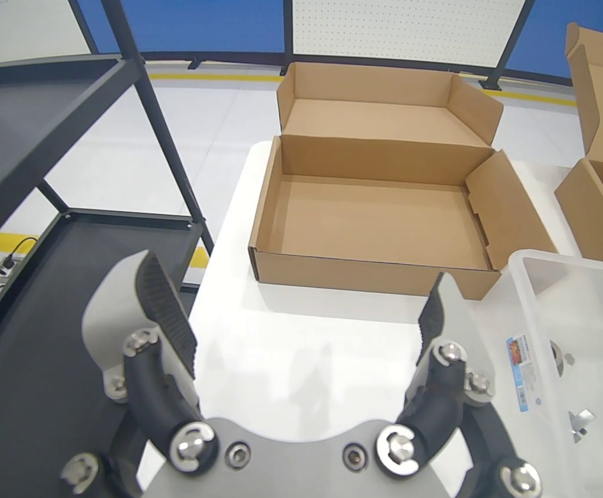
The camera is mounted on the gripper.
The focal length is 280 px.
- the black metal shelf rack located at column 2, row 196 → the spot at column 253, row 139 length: 1355 millimetres
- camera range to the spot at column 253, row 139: 1494 millimetres
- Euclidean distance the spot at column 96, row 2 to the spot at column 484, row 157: 2285 millimetres
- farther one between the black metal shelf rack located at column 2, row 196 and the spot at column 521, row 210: the spot at column 521, row 210
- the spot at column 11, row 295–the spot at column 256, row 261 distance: 630 millimetres
